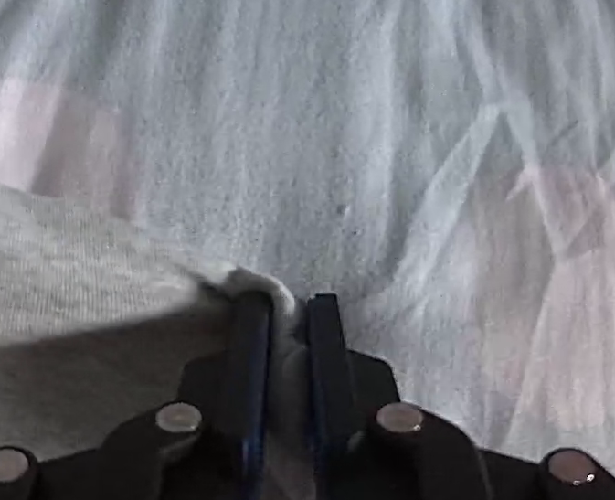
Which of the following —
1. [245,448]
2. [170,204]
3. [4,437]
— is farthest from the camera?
[170,204]

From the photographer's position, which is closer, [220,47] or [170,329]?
[170,329]

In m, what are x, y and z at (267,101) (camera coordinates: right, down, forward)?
(-0.010, -0.037, 0.136)

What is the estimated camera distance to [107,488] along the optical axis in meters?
0.062

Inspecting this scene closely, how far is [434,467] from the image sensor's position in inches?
2.72

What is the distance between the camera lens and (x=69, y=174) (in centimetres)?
12.3

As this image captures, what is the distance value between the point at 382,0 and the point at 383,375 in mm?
110

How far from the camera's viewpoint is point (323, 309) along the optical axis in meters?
0.110

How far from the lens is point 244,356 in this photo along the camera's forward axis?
0.092 m

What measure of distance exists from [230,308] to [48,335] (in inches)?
1.51

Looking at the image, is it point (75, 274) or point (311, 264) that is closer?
point (75, 274)

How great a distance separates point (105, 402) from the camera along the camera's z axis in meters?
0.105

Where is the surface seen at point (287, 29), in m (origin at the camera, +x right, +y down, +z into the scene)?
(-0.005, -0.059, 0.142)

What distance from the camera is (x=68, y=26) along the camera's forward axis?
0.132m

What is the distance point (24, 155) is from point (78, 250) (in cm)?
3.3

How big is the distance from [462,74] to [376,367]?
9.3cm

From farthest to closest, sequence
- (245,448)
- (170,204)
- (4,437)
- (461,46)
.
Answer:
1. (461,46)
2. (170,204)
3. (4,437)
4. (245,448)

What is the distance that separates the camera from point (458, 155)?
0.141m

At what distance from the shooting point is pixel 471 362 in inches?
5.06

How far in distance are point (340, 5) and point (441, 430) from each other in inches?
4.65

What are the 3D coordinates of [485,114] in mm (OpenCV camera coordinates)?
(50, -36, 146)

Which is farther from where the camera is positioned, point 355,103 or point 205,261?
point 355,103
